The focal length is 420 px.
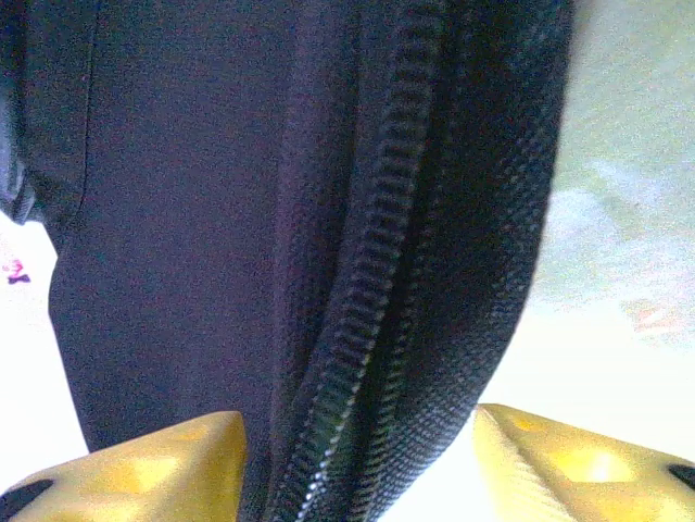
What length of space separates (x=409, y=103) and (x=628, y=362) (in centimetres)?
7.7

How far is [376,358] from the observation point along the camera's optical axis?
0.081 meters

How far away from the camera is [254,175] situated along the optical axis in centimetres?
13.5

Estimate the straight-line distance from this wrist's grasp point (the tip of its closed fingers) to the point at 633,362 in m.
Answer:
0.064

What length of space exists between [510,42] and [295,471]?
9.1 cm

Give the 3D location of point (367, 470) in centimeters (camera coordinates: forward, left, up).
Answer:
(8.8, -0.4, -4.4)

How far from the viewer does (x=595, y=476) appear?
0.223 feet

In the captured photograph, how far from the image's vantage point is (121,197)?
0.192 meters

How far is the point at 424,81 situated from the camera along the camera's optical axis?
2.89 inches

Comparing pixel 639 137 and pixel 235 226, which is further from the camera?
pixel 235 226

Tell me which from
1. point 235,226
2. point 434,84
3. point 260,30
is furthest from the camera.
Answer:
point 235,226

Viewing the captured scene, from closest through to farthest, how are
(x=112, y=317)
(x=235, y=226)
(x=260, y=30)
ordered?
(x=260, y=30) < (x=235, y=226) < (x=112, y=317)

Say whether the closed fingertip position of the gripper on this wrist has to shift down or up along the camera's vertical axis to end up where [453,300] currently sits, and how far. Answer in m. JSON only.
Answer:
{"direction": "up", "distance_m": 0.028}

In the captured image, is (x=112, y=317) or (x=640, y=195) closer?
(x=640, y=195)

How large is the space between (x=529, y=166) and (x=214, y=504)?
0.284ft

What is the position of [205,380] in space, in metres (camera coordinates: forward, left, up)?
(0.158, 0.054, -0.044)

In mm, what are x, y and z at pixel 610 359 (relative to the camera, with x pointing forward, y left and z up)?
(98, -61, -23)

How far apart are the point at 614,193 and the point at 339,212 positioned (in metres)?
0.056

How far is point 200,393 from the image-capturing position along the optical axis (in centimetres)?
15.9

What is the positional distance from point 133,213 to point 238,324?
0.268 ft

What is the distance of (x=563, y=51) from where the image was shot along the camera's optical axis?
0.259 ft

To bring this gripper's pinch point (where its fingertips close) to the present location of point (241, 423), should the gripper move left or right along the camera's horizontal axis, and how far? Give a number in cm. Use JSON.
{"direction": "left", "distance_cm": 2.4}

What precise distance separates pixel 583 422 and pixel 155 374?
0.515ft

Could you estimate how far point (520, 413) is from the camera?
8.3cm

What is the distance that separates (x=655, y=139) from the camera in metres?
0.078

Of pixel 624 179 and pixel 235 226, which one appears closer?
pixel 624 179

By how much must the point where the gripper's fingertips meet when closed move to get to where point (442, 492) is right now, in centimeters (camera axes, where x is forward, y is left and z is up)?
(6.5, -3.3, -5.0)
